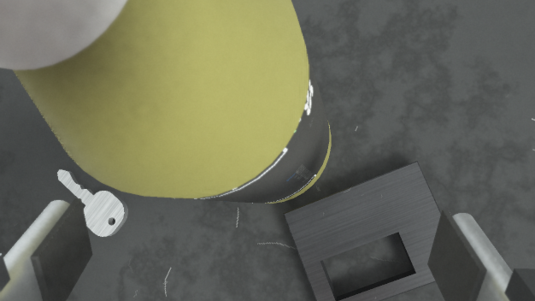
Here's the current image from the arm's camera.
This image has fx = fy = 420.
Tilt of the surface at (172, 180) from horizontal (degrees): 63
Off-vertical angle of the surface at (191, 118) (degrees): 27
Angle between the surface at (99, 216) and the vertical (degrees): 90
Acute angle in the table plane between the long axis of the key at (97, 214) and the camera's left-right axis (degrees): 39
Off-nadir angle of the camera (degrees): 14
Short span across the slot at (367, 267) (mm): 18
